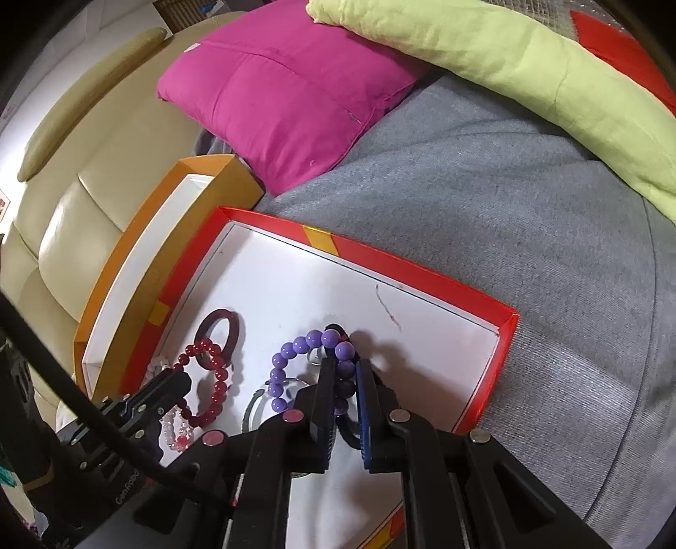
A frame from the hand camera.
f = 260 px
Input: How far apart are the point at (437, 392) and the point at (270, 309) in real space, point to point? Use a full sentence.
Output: The straight-line distance between the point at (437, 392) and the point at (270, 309) is 12.3 cm.
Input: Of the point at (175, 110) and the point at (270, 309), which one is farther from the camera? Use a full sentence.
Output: When the point at (270, 309) and the point at (175, 110) are compared by camera distance, the farther is the point at (175, 110).
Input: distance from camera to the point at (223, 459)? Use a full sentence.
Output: The distance between the lens and the point at (223, 459) is 5.5 cm.
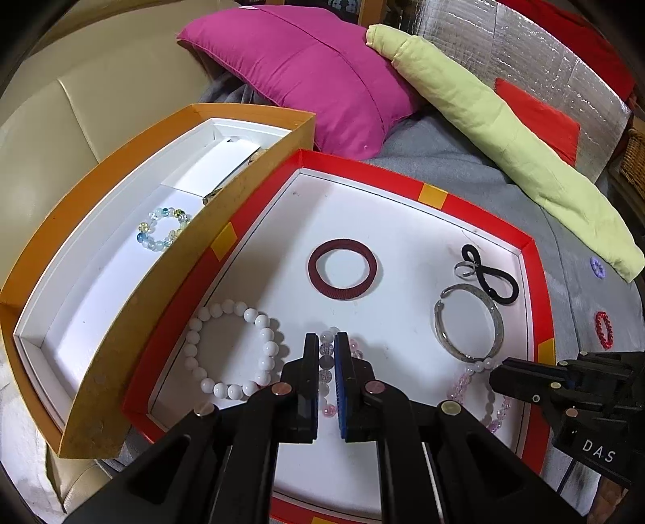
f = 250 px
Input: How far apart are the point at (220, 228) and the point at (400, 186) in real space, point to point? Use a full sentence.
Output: The straight-line distance between the point at (220, 228) and the point at (400, 186) is 16.3 cm.
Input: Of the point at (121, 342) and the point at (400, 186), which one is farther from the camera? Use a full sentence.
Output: When the point at (400, 186) and the point at (121, 342) are compared by camera distance, the farther is the point at (400, 186).
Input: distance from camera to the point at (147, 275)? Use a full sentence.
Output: The distance between the lens and the point at (147, 275) is 10.6 cm.
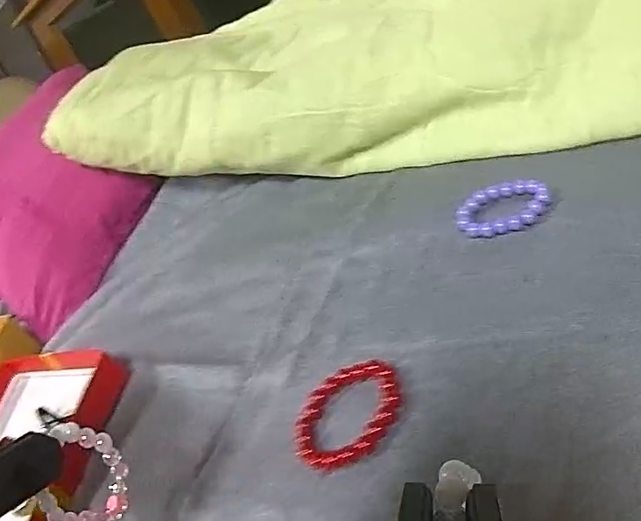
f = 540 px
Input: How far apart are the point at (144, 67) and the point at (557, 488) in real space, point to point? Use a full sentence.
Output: The straight-line distance between the point at (144, 67) and the point at (557, 488) is 61.4 cm.
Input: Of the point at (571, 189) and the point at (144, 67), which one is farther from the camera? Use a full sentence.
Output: When the point at (144, 67) and the point at (571, 189) are compared by camera distance, the farther is the point at (144, 67).
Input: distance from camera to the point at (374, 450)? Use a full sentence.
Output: The distance between the lens and the point at (374, 450) is 24.9 cm.
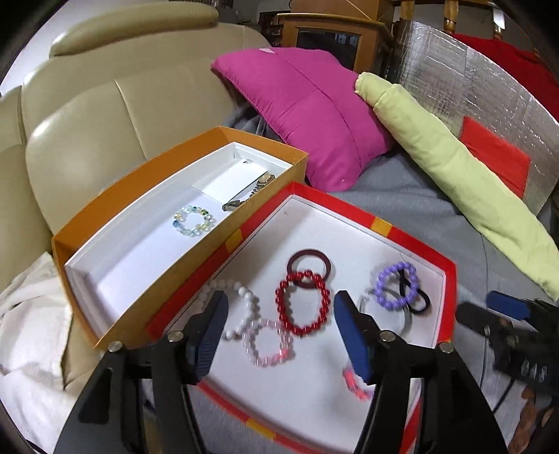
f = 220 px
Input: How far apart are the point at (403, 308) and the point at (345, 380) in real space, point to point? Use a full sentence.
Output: The straight-line distance between the point at (403, 308) and the point at (345, 380) is 10.4 cm.
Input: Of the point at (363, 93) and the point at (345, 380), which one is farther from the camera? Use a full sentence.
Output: When the point at (345, 380) and the point at (363, 93) are compared by camera distance, the farther is the point at (363, 93).
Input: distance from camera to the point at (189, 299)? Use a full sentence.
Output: The distance between the lens and the point at (189, 299) is 20.3 cm.
